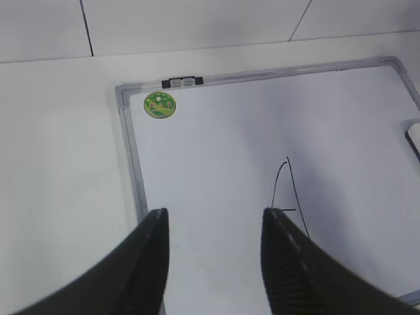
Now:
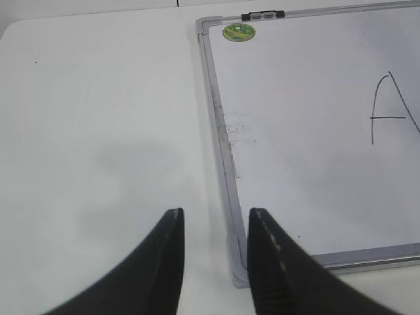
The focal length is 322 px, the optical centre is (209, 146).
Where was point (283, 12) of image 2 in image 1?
[201, 78]
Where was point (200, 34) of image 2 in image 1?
[121, 109]
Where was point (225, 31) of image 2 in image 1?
[146, 102]
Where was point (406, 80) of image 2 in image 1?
[299, 167]
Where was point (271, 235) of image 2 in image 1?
on the gripper
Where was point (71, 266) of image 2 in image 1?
out of view
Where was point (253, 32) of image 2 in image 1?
[174, 105]
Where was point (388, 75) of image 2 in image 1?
[286, 162]
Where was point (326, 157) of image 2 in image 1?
[236, 259]
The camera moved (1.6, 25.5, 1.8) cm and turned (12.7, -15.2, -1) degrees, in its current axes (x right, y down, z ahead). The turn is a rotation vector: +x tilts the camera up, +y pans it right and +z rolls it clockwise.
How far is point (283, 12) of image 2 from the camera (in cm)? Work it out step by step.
In image 1: (201, 78)
Lens distortion: small
Corrected for the turn = (201, 78) rotated by (-12.7, 15.2, 1) degrees = (288, 150)
Shift in y = 150 − 12 = 138 px
Pixels from centre = 150 − 146 = 4 px
Depth = (focal length × move down − pixels from centre × move ahead) ÷ shift = (322 × 25.5 − 4 × 1.8) ÷ 138 = (8211 − 7.2) ÷ 138 = 8203.8 ÷ 138 = 59.4 cm
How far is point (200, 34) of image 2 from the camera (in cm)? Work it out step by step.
In image 1: (121, 109)
Lens distortion: small
Corrected for the turn = (121, 109) rotated by (-12.7, 15.2, 1) degrees = (209, 180)
Shift in y = 180 − 34 = 146 px
Pixels from centre = 180 − 146 = 34 px
Depth = (focal length × move down − pixels from centre × move ahead) ÷ shift = (322 × 25.5 − 34 × 1.8) ÷ 146 = (8211 − 61.2) ÷ 146 = 8149.8 ÷ 146 = 55.8 cm
